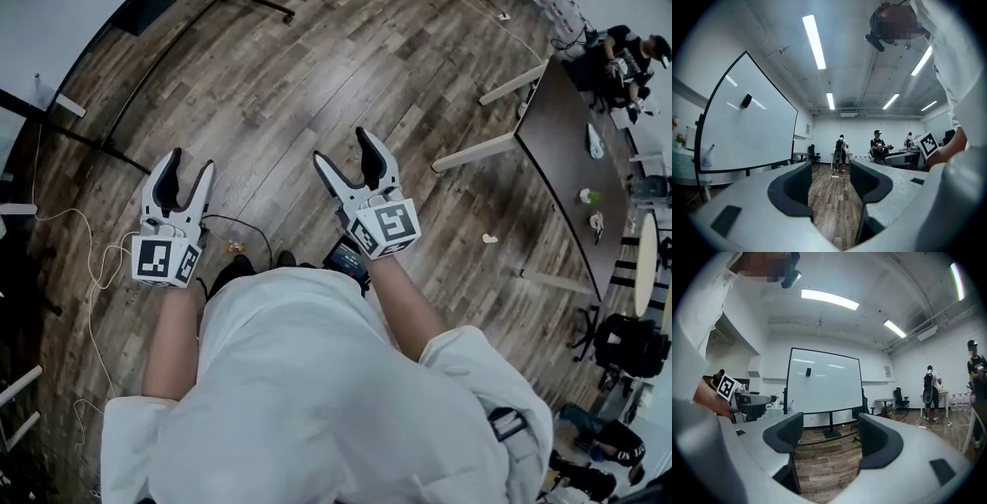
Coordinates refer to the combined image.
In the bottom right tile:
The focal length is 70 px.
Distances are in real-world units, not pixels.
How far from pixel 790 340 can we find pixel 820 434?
3.040 metres

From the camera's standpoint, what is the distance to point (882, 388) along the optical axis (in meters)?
2.926

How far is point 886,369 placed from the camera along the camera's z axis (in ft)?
10.531

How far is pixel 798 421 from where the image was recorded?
78mm

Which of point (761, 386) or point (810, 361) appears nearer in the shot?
point (810, 361)

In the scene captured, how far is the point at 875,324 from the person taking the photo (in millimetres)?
2184

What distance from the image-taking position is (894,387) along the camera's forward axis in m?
3.187

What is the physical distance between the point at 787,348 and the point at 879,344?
146.60 inches

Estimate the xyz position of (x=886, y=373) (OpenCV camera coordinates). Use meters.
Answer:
(2.806, -0.194, 3.143)

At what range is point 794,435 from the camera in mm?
67

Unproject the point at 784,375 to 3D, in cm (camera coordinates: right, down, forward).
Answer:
(-134.0, -5.7, 196.8)

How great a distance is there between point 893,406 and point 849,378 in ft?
11.312

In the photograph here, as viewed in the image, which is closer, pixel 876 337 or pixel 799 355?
pixel 799 355

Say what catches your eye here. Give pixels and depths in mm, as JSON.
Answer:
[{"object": "large black-framed whiteboard", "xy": [824, 381], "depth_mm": 1060}]

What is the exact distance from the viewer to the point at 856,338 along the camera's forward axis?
2.708 m

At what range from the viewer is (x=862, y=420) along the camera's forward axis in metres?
0.076

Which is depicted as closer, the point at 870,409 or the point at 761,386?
the point at 761,386

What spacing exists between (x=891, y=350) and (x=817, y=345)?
3907mm
